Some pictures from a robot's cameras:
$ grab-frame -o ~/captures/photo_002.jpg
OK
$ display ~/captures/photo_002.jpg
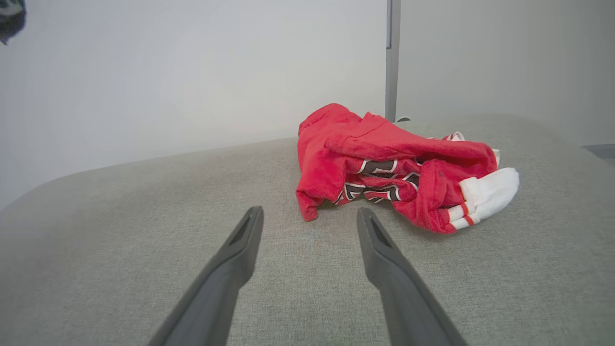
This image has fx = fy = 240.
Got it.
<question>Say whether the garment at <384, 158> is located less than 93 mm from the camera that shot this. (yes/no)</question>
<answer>No.</answer>
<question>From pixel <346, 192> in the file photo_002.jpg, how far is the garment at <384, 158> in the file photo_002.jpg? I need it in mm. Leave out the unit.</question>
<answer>56</answer>
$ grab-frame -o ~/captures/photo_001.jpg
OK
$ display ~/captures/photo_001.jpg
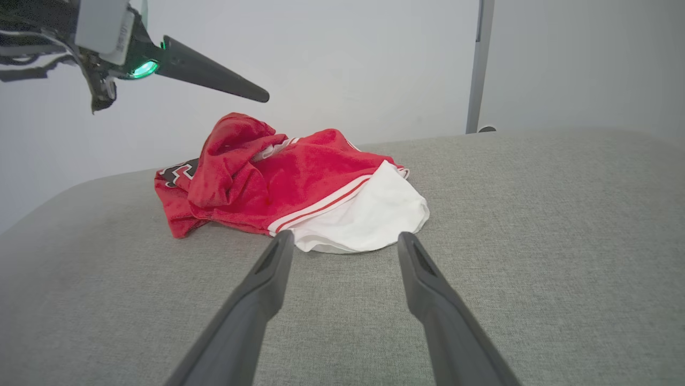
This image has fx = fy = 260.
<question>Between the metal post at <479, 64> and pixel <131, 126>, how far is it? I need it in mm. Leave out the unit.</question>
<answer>840</answer>
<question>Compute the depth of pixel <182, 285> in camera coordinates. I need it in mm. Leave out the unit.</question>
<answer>240</answer>
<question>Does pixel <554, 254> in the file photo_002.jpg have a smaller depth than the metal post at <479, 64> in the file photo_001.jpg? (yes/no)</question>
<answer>Yes.</answer>
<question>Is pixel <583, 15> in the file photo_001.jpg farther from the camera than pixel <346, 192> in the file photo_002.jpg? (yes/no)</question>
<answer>Yes.</answer>
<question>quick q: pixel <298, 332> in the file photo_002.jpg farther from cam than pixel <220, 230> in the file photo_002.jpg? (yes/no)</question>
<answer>No.</answer>
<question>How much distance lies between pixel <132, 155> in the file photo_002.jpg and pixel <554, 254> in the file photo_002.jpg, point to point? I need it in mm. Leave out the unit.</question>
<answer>913</answer>
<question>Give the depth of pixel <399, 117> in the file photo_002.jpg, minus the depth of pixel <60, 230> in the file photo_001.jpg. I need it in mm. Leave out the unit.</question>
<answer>273</answer>
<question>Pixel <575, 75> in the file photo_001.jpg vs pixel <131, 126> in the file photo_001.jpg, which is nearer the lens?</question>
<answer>pixel <575, 75> in the file photo_001.jpg</answer>
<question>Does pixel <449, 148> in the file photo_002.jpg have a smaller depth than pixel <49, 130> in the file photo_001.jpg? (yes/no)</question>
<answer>Yes.</answer>
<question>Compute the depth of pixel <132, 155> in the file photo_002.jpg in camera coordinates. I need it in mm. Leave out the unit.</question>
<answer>717</answer>
